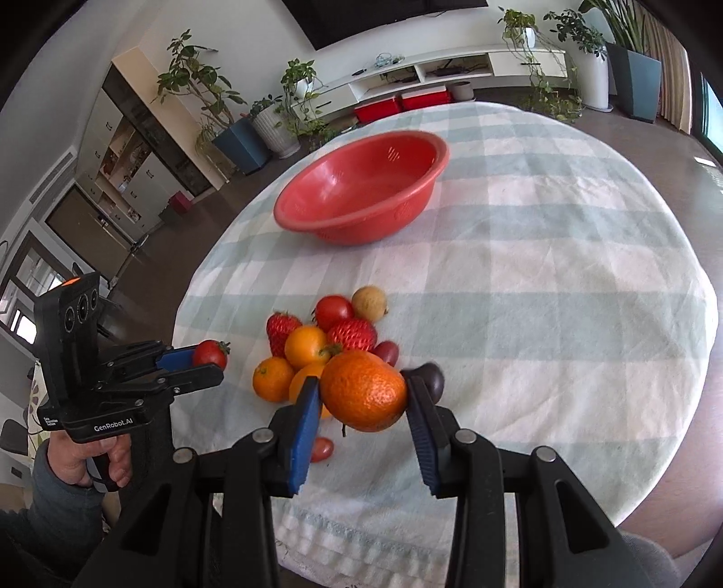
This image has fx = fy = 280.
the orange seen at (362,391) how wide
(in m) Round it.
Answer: It measures about 0.04 m.
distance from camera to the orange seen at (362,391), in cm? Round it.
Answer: 11 cm from the camera.
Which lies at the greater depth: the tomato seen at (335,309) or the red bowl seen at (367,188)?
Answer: The red bowl.
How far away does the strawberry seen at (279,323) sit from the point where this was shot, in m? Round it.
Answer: Estimated at 0.23 m.
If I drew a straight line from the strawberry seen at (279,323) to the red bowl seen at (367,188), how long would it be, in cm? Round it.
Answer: About 21 cm.
